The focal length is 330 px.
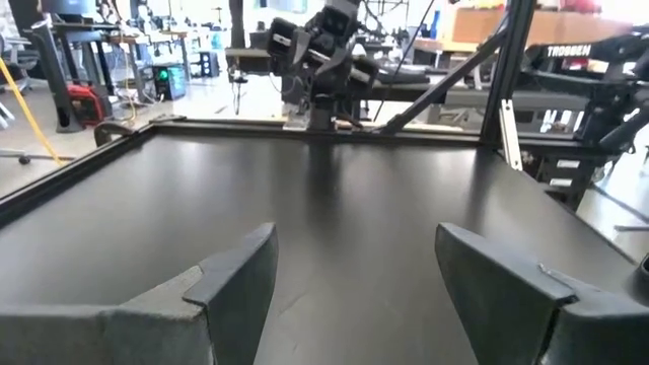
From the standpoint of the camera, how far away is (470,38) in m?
1.93

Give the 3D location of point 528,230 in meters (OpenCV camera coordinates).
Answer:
(0.252, 0.057, 0.408)

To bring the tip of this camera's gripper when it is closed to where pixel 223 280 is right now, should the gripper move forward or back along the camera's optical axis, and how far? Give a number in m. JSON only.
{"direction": "back", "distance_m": 0.043}

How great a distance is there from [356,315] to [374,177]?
0.29 m

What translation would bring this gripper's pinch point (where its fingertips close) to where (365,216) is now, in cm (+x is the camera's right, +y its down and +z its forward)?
(3.9, 2.1, 31.4)

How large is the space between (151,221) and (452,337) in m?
0.35

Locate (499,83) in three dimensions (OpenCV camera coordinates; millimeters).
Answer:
(356, -210, 675)

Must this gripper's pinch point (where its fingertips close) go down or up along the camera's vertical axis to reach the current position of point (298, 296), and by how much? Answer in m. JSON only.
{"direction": "down", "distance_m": 0.080}

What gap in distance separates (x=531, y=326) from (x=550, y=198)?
0.52m

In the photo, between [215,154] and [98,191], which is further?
[215,154]

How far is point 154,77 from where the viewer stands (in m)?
3.50

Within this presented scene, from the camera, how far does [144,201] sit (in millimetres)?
441

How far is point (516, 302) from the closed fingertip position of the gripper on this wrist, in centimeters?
5.1

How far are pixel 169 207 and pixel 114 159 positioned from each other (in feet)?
0.75

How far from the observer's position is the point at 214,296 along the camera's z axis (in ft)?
0.20

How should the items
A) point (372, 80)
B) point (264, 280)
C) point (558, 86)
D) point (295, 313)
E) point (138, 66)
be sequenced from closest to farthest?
point (264, 280) → point (295, 313) → point (372, 80) → point (558, 86) → point (138, 66)

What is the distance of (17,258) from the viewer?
0.33m

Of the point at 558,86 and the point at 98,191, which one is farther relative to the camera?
the point at 558,86

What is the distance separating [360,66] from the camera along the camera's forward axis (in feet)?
1.73

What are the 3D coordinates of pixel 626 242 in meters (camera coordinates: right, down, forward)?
(1.779, 0.343, 1.933)

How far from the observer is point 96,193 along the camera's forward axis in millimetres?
458

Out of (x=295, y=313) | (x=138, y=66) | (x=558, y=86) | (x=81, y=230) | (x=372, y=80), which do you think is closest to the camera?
(x=295, y=313)

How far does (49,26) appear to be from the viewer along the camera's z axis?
280.1 cm

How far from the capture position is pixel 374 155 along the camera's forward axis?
63.2 centimetres

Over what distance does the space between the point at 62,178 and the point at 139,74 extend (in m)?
3.54

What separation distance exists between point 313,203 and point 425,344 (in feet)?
0.79

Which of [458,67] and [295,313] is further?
[458,67]
